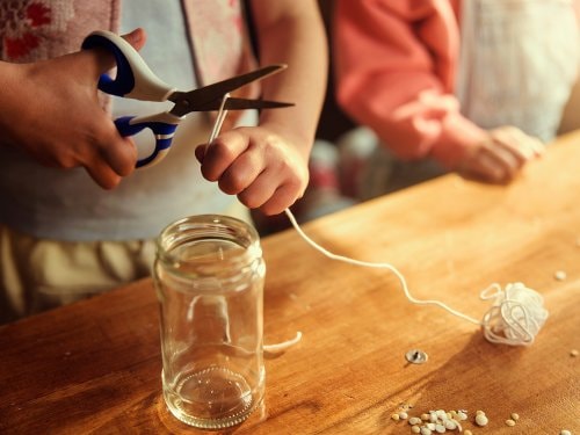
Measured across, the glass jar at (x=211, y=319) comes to 7 centimetres.
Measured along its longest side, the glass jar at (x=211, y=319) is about 15 centimetres.
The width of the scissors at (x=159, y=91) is 6 centimetres.
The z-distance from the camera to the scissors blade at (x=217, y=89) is 76 centimetres.
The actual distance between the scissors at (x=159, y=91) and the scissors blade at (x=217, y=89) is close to 4 centimetres.
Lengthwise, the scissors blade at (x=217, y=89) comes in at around 9 centimetres.
